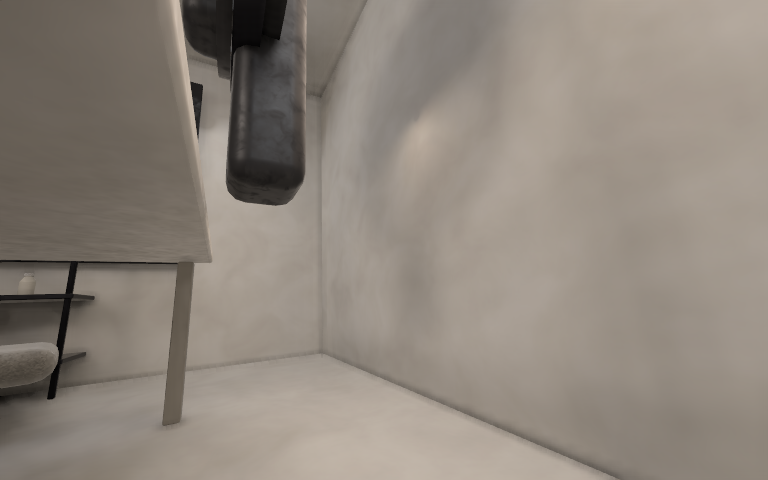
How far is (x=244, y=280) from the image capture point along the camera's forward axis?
2.50 metres

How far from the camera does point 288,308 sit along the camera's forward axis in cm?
262.8

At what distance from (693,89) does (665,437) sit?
0.75m

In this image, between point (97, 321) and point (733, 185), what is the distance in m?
3.10

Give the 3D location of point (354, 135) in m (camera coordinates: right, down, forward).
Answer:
(-0.234, -0.828, 2.303)

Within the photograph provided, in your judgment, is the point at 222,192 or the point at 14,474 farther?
the point at 222,192

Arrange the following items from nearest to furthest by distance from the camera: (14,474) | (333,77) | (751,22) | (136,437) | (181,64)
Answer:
(181,64) < (751,22) < (14,474) < (136,437) < (333,77)

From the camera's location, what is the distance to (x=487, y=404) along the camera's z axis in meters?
1.04

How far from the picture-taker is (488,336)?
104.9 cm

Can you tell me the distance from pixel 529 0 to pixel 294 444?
5.472 ft

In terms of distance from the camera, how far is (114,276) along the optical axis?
2.10 m

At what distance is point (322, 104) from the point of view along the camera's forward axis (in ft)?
10.45

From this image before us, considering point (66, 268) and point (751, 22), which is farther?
point (66, 268)

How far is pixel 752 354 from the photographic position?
0.53m

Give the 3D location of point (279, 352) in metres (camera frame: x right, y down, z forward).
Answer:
(-0.906, 0.975, 2.519)

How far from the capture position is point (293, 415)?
119.8 centimetres

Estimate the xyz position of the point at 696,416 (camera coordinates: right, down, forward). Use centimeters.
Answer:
(63.0, 35.6, 58.6)

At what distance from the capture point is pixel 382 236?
70.79 inches

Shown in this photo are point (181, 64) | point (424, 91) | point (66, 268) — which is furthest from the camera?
point (66, 268)

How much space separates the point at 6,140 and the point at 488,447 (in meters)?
1.20

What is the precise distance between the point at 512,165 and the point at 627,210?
378mm

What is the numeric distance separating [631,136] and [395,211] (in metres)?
1.11

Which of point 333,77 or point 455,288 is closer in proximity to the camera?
point 455,288
